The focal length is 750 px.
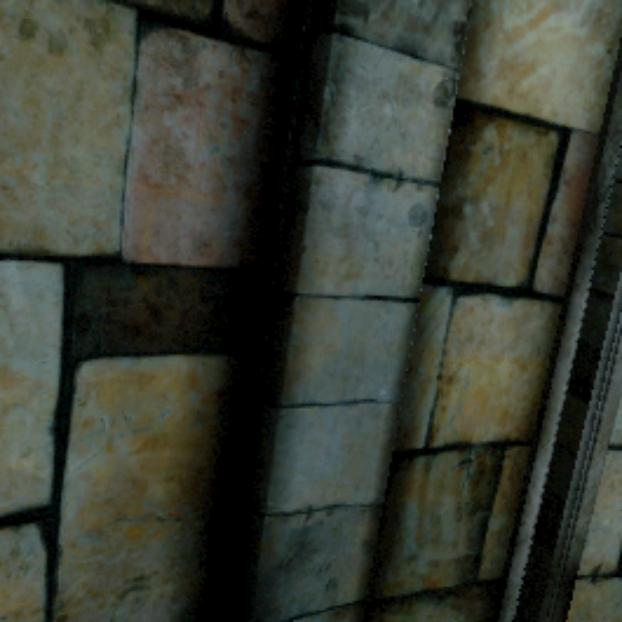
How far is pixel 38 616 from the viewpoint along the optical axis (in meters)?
2.15

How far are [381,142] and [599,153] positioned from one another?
1.01 m

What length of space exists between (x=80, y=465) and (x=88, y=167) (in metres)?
0.79

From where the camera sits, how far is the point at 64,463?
2.10 meters

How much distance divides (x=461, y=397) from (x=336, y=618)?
931mm

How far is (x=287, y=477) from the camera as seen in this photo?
2404mm

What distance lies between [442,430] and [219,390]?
0.95 m

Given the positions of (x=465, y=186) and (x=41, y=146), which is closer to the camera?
(x=41, y=146)

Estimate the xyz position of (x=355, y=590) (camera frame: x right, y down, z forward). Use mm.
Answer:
(172, 1015, 2664)

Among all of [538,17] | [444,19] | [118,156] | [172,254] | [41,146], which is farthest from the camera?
[538,17]

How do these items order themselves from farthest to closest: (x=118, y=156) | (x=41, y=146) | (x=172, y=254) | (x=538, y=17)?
1. (x=538, y=17)
2. (x=172, y=254)
3. (x=118, y=156)
4. (x=41, y=146)

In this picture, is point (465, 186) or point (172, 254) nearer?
point (172, 254)

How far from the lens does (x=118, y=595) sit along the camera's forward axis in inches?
90.7

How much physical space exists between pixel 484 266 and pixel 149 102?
132 centimetres

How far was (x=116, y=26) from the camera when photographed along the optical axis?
1.93 m

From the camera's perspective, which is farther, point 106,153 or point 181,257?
point 181,257

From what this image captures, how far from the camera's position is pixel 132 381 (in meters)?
2.17

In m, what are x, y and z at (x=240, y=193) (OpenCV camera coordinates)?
(-0.18, -0.33, 2.23)

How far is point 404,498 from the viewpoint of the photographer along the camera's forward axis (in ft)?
9.31

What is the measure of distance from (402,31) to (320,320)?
0.88 m

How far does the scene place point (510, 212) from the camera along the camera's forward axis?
2.73m

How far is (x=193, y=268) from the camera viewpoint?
2.20 m

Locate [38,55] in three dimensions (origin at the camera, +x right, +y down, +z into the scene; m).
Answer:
(-0.58, -0.56, 1.84)
